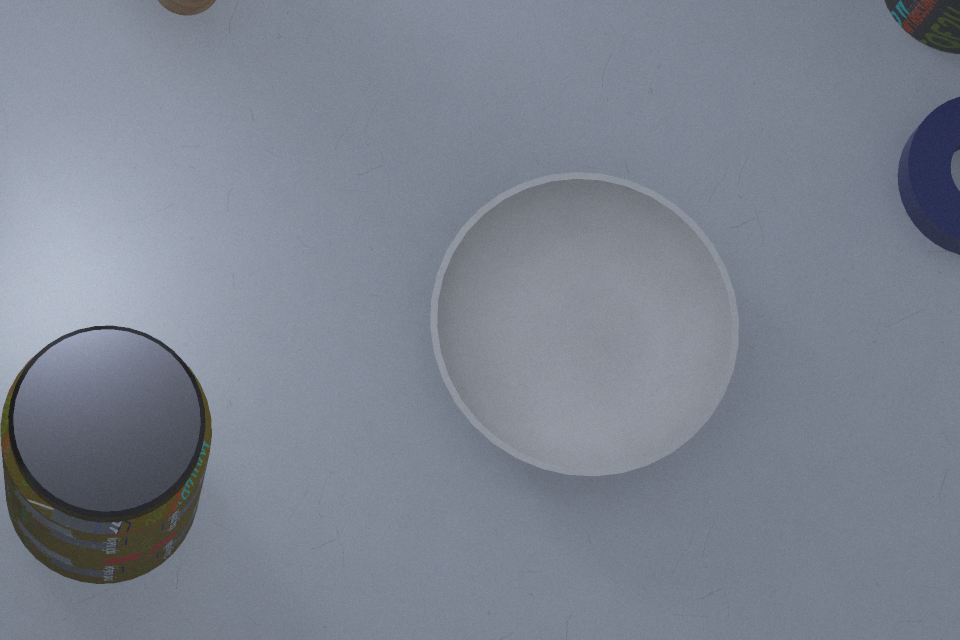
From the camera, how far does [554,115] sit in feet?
4.786

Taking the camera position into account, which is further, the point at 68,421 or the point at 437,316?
the point at 437,316

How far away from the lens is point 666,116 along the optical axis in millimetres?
1465

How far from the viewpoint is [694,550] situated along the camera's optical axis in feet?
4.659

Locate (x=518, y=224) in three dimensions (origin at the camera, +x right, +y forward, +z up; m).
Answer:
(0.017, 1.429, 0.042)

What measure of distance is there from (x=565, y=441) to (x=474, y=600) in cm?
7.9

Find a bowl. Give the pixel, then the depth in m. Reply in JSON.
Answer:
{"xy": [584, 324], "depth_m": 1.434}

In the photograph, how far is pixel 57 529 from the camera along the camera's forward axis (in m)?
1.274

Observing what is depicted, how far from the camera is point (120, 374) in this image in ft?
4.119

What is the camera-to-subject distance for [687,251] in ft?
4.692

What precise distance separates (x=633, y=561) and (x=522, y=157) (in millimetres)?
186

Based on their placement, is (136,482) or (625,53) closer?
(136,482)

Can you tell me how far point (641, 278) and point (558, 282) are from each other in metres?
0.037

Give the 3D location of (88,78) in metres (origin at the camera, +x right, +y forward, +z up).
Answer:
(-0.172, 1.436, 0.106)

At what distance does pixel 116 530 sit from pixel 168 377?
0.205ft

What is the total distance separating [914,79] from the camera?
4.868ft

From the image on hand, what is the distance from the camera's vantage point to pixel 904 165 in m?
1.460
